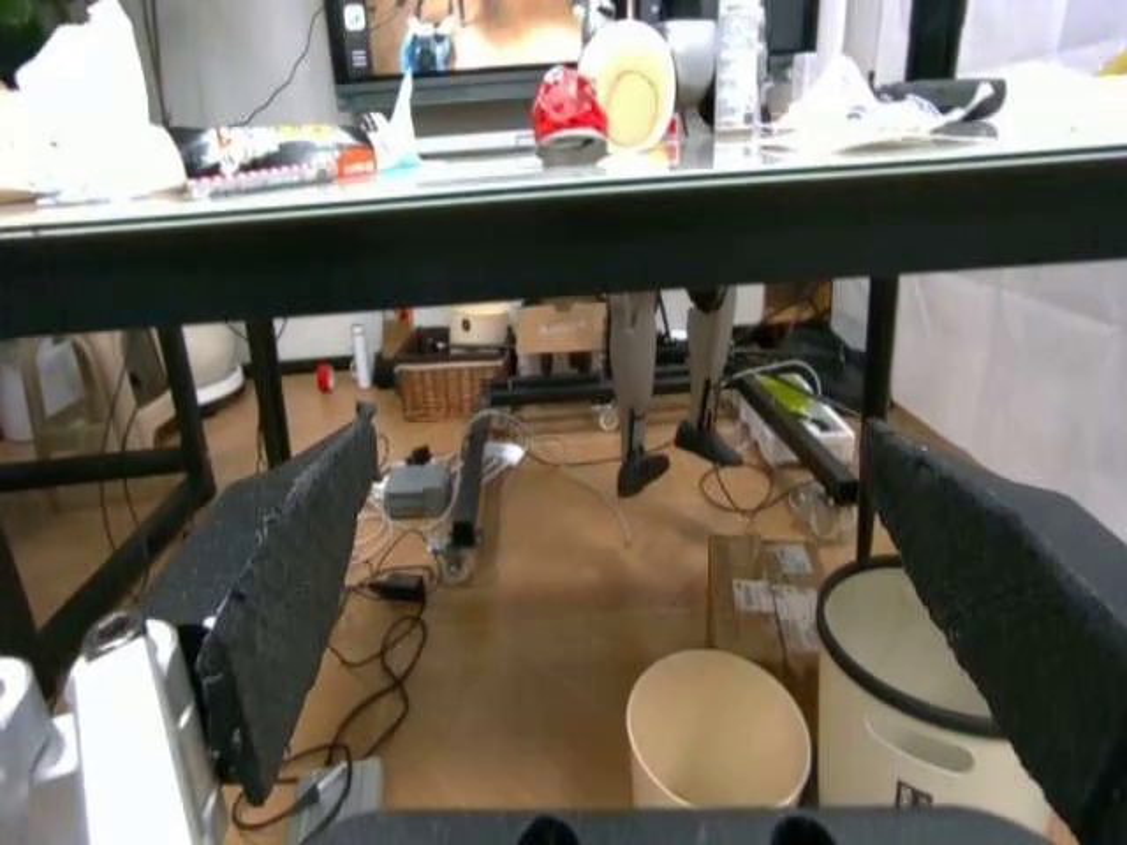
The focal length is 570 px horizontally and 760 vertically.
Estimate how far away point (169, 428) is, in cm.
215.6
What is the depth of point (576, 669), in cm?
118.0
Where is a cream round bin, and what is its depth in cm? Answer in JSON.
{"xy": [717, 731], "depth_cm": 81.7}
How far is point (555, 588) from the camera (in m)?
1.393
